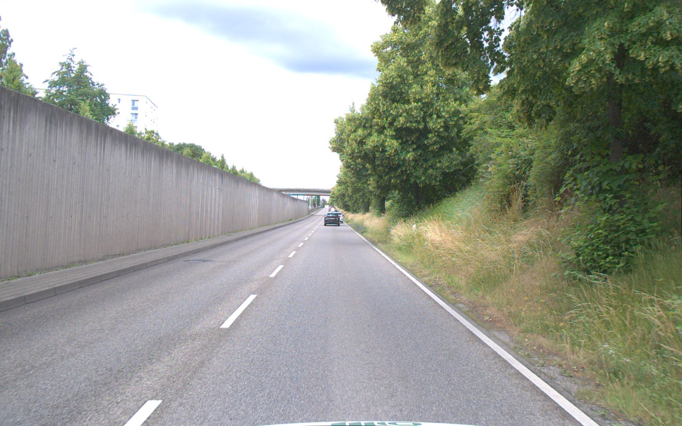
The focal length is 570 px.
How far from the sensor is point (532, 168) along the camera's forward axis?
15816 millimetres

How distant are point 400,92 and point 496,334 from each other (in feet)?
69.0

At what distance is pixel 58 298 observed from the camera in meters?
9.88

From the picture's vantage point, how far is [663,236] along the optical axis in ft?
27.4

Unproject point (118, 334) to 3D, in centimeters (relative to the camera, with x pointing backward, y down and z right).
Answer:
(-710, 148, -282)

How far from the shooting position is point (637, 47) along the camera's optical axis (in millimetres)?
6643

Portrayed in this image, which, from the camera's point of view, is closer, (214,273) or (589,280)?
(589,280)

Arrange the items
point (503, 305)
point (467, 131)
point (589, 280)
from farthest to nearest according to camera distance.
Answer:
1. point (467, 131)
2. point (503, 305)
3. point (589, 280)

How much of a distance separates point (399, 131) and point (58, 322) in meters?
21.0

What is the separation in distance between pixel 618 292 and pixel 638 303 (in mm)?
693

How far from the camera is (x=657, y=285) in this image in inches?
273

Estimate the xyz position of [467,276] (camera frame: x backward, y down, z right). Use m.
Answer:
(-12.82, 1.42, 2.70)

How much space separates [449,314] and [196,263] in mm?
10030

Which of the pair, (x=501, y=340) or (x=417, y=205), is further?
(x=417, y=205)

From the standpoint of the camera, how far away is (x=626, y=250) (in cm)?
827

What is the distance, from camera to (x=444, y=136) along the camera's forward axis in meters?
26.4

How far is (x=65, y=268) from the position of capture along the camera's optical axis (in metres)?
12.6

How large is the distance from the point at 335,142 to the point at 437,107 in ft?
18.5

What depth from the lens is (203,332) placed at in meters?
7.25

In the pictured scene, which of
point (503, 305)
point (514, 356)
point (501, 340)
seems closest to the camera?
point (514, 356)

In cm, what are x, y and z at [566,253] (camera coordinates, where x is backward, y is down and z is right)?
(-881, 64, 338)

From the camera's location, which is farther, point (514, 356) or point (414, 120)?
point (414, 120)

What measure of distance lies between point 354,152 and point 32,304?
19964 mm
